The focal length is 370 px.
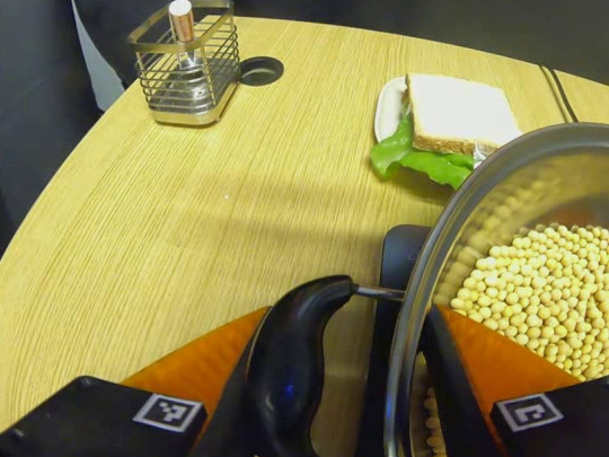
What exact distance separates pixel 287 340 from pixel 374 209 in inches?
8.04

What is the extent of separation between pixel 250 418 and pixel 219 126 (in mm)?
323

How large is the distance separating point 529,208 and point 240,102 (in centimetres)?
31.6

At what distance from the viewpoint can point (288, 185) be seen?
312 millimetres

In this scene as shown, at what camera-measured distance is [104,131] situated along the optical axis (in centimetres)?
34.4

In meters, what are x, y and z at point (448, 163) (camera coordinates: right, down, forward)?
(0.123, -0.061, 0.282)

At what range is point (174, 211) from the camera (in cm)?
29.5

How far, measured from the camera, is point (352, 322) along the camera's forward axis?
0.793 feet

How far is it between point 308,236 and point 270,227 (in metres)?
0.032

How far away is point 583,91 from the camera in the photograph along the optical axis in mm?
398

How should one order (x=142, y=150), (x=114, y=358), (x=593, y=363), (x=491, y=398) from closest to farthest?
(x=491, y=398) → (x=593, y=363) → (x=114, y=358) → (x=142, y=150)

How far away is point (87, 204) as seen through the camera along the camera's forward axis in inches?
11.64

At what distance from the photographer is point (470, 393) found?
3.24 inches

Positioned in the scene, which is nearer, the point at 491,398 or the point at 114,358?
the point at 491,398

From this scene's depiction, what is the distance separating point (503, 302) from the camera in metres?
0.164

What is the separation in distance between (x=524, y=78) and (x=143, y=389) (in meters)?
0.572

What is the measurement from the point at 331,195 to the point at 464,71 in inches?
11.84

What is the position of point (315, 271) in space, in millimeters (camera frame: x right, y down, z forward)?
(8, 37, 269)

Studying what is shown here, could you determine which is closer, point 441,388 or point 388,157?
point 441,388

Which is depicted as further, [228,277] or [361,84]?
[361,84]

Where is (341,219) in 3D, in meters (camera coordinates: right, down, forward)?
(0.030, -0.008, 0.295)

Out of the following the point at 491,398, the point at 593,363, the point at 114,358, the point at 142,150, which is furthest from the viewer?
the point at 142,150

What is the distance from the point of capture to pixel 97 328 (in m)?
0.239
